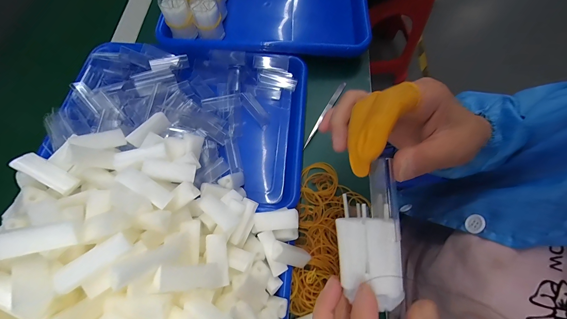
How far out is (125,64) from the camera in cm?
38.6

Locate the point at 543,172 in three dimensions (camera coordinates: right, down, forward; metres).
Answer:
(0.257, 0.013, 0.252)

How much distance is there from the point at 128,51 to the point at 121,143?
0.205 m

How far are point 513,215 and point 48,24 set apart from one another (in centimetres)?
222.9

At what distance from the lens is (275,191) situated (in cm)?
34.6

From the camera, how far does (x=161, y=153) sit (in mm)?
243

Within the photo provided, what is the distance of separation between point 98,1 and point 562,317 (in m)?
1.998

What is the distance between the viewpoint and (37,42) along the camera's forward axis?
1.568 m

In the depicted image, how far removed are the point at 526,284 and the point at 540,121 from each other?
167 millimetres

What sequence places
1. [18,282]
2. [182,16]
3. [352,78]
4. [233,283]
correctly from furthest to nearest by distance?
[352,78]
[182,16]
[233,283]
[18,282]

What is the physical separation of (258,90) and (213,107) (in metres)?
0.071

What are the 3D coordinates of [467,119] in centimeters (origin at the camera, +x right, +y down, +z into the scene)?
(14.1, -3.1, 19.5)

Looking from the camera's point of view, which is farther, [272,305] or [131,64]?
[131,64]

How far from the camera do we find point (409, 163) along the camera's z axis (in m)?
0.162

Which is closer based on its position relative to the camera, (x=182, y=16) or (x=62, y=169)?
(x=62, y=169)

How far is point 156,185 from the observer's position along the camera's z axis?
221mm

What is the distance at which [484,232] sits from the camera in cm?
25.6

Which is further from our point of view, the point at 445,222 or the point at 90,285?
the point at 445,222

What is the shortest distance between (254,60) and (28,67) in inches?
80.41

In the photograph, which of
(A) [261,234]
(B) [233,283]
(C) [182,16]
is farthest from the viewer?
(C) [182,16]

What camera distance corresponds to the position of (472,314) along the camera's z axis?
23.8 cm

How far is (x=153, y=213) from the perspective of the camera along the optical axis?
0.210m

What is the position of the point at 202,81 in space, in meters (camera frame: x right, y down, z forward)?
(-0.124, -0.120, 0.390)
